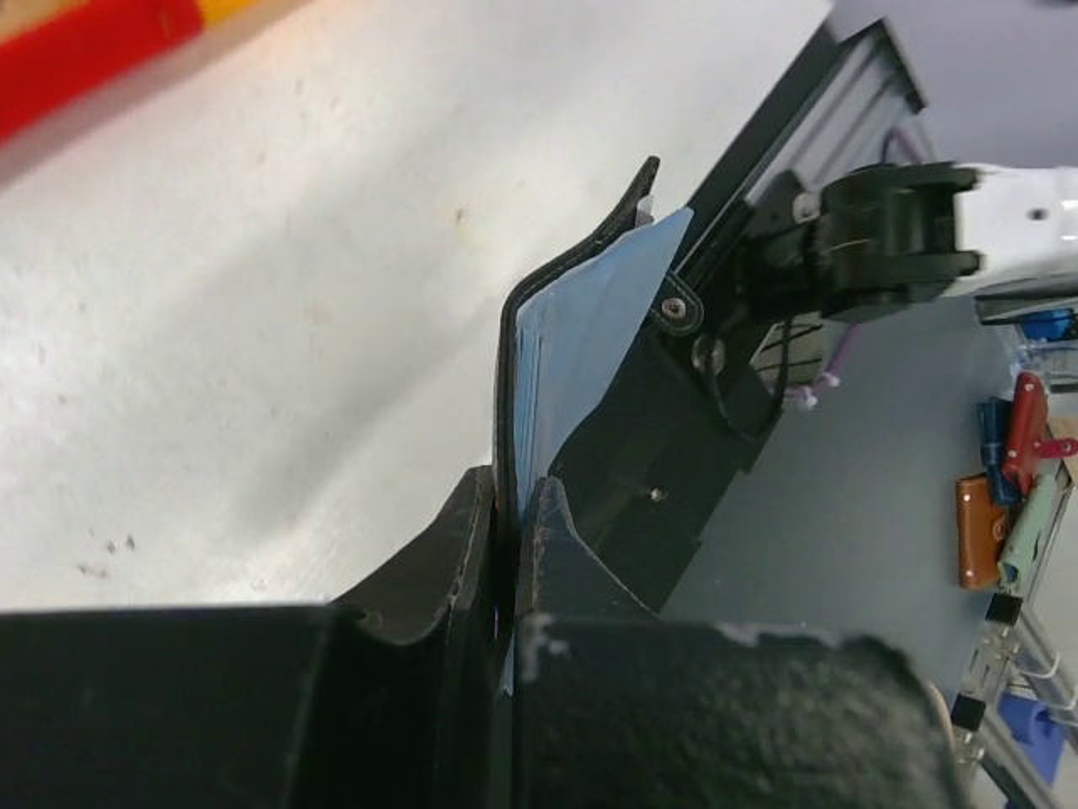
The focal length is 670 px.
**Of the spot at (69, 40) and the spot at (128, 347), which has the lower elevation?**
spot at (128, 347)

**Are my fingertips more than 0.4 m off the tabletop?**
No

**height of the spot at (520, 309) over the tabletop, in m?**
0.208

